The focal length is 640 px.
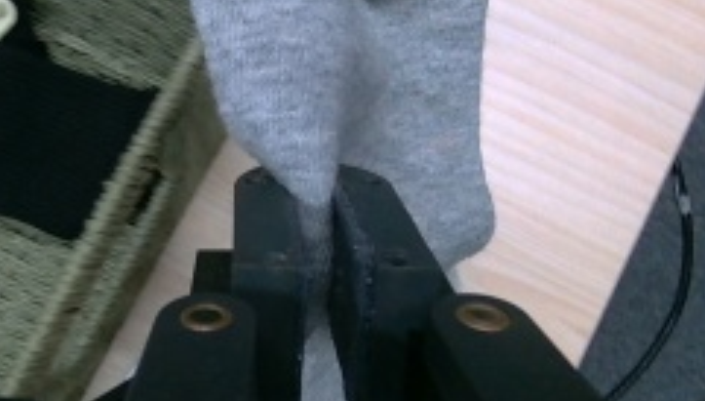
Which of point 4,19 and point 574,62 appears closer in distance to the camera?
point 4,19

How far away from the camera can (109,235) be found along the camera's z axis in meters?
0.180

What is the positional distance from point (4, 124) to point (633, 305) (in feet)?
3.255

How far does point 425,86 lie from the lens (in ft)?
0.451

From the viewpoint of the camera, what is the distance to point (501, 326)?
0.076 meters

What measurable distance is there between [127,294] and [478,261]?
16.1 cm

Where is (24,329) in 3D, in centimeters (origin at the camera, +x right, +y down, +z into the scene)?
(-15.2, 6.1, 27.7)

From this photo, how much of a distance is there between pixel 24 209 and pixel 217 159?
90mm

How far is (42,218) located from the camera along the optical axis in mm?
261

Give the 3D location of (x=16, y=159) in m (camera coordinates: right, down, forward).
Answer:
(-0.145, -0.017, 0.255)

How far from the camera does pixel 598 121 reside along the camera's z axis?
323 mm

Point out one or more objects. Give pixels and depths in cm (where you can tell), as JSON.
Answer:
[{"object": "basket", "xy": [115, 253]}, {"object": "black sock", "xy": [13, 141], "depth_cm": 25.4}, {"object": "grey sock", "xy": [349, 16]}]

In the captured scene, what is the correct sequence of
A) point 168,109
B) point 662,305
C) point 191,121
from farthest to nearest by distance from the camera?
point 662,305 → point 191,121 → point 168,109

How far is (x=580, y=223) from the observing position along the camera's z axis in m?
0.319

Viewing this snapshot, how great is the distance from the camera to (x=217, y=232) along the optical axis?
296 mm

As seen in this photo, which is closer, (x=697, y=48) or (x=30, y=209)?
(x=30, y=209)

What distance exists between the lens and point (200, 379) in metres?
0.062

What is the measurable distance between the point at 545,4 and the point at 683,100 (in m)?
0.079
